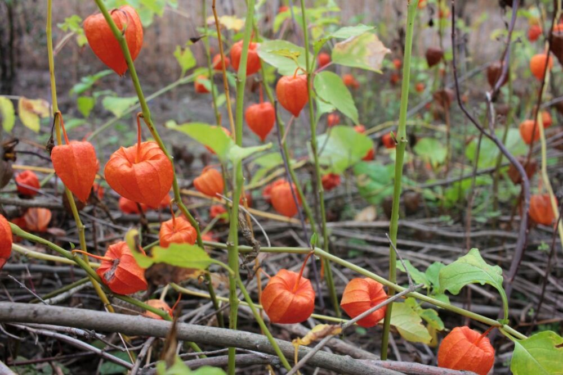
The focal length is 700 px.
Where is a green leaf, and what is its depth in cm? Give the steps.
Pixel: (175, 256)
Edge pixels: (133, 255), (212, 260)
Size in the image = √((212 - 133)² + (260 - 255)²) = 79 px
Real size ≈ 5.1 cm
Depth = focal length · real size / size in the image = 700 · 5.1 / 79 = 45.2 cm
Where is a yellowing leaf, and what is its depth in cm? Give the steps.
Pixel: (317, 334)
Edge pixels: (293, 343), (339, 325)
Size in the image = √((339 - 293)² + (343 - 325)²) = 49 px
Real size ≈ 3.9 cm
Depth = focal length · real size / size in the image = 700 · 3.9 / 49 = 55.7 cm
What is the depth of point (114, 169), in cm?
53.3
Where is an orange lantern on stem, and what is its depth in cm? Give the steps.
Pixel: (140, 171)
Edge pixels: (122, 147), (160, 200)
Size in the image = √((160 - 122)² + (200 - 147)²) = 65 px
Real size ≈ 5.0 cm
Depth = focal length · real size / size in the image = 700 · 5.0 / 65 = 53.8 cm
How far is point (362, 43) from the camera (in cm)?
68.9
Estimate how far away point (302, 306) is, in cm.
58.1
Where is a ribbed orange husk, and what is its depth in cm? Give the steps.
Pixel: (109, 40)
Edge pixels: (111, 68), (117, 9)
Size in the image = √((117 - 111)² + (68 - 9)²) = 59 px
Real size ≈ 4.7 cm
Depth = focal length · real size / size in the image = 700 · 4.7 / 59 = 55.8 cm
